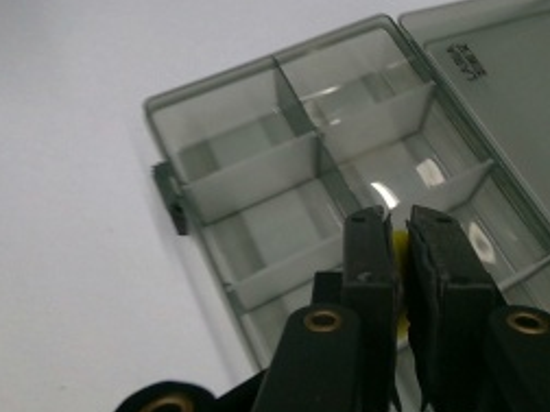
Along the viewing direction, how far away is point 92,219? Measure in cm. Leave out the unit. 25.2
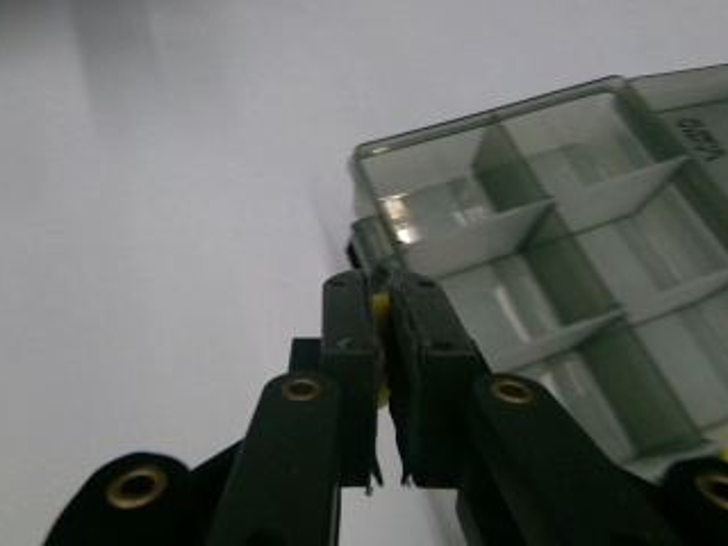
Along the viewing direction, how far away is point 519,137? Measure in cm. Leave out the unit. 23.7
